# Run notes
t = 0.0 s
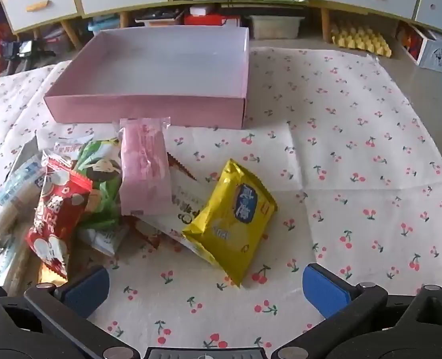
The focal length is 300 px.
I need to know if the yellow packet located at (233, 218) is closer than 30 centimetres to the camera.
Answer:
Yes.
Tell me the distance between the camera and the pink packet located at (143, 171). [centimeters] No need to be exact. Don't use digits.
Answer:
Twenty-two centimetres.
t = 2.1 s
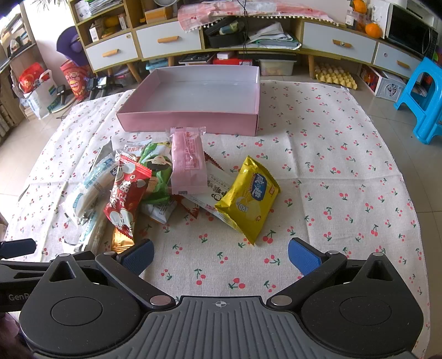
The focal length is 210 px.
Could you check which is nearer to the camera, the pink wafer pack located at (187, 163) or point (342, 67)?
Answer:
The pink wafer pack located at (187, 163).
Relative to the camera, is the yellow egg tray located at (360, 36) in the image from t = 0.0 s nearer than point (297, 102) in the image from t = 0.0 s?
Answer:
No.
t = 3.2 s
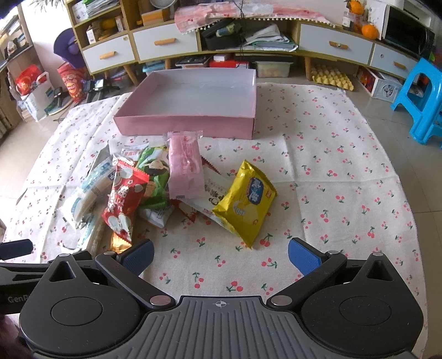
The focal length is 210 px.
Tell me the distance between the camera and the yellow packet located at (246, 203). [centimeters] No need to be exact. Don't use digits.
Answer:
Twenty-three centimetres.
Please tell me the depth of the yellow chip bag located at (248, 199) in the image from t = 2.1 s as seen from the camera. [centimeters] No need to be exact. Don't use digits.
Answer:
Twenty-two centimetres.
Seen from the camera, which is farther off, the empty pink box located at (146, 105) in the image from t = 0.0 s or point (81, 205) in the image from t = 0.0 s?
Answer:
The empty pink box located at (146, 105) in the image from t = 0.0 s.
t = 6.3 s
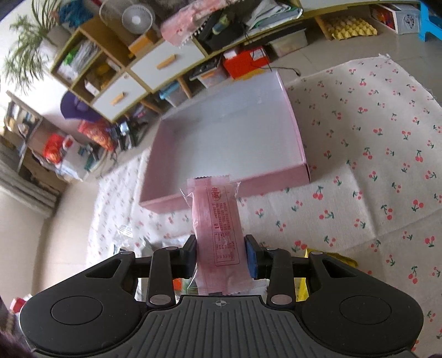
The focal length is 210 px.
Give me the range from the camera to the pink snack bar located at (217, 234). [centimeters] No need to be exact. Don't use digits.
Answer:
Thirteen centimetres.
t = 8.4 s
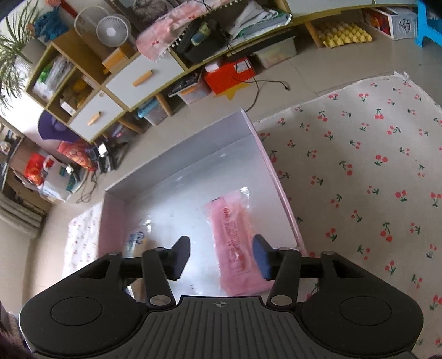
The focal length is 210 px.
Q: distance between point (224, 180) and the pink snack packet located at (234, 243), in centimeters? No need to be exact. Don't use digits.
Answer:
Nine centimetres.
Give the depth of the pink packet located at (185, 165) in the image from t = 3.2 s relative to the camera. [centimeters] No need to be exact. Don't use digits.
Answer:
Twenty-three centimetres.
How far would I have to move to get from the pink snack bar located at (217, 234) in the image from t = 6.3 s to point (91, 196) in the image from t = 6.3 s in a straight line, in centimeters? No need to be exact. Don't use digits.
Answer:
One hundred sixty-two centimetres.
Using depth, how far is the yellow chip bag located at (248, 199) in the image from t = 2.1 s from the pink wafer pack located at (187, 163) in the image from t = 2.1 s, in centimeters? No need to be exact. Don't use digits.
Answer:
Eight centimetres.
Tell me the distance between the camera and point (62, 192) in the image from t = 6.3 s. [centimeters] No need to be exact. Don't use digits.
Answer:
One hundred ninety-five centimetres.
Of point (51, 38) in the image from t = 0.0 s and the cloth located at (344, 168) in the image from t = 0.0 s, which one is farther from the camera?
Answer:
Point (51, 38) in the image from t = 0.0 s.
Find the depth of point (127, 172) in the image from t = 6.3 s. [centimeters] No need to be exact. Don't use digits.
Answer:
Forty-seven centimetres.
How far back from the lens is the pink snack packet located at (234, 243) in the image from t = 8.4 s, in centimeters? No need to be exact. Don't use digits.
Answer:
Eighteen centimetres.
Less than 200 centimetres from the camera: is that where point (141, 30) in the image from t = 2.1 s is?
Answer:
Yes.
